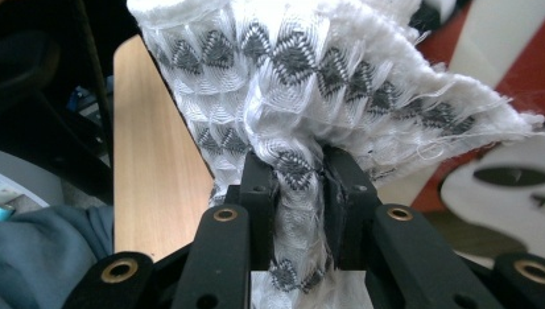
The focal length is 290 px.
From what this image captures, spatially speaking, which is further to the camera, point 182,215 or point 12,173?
point 12,173

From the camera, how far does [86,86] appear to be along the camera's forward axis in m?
1.45

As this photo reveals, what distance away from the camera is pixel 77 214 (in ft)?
1.12

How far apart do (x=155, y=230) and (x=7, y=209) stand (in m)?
1.50

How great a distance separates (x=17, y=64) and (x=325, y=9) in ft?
1.13

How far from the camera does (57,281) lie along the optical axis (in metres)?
0.26

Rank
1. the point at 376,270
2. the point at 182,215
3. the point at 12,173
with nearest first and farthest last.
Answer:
the point at 376,270 → the point at 182,215 → the point at 12,173

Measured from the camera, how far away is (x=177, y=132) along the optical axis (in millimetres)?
324

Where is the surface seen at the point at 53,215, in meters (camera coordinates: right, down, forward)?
(-0.252, 0.070, 0.326)

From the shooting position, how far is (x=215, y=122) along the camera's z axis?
0.09 m

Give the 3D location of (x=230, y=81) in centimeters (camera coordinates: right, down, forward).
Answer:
(-1.2, -2.1, 8.2)

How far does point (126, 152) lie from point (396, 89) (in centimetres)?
33.2

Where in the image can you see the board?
(508, 174)

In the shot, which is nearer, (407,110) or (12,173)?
(407,110)

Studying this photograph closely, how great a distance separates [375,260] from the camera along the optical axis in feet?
0.23

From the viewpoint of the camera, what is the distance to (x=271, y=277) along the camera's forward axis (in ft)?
0.30

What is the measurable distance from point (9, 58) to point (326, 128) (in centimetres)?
36.0

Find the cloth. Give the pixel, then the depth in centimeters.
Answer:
(337,81), 7.6 centimeters

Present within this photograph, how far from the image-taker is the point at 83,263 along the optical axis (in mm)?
268
